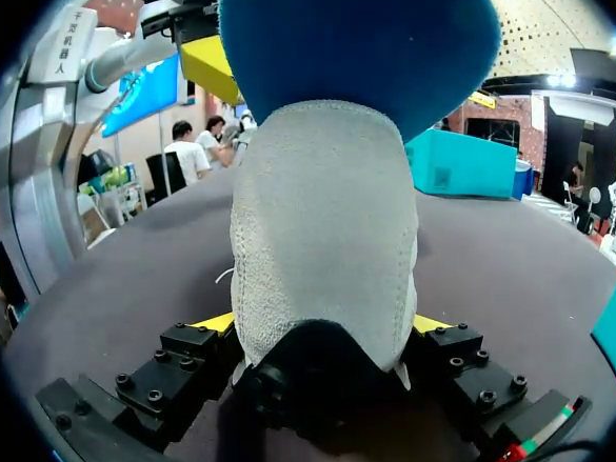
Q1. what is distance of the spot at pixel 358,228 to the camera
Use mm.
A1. roughly 61 millimeters

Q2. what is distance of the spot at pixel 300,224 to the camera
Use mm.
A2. roughly 62 millimeters

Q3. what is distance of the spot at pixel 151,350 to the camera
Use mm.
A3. roughly 108 millimeters

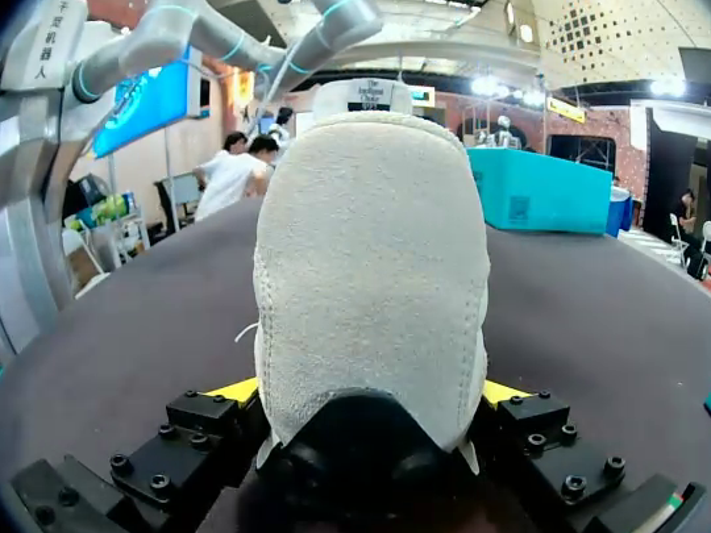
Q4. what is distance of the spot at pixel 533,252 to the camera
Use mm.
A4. roughly 327 millimeters

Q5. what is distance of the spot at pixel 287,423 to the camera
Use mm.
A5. roughly 66 millimeters

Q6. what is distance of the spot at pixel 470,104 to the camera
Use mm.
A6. roughly 5304 millimeters

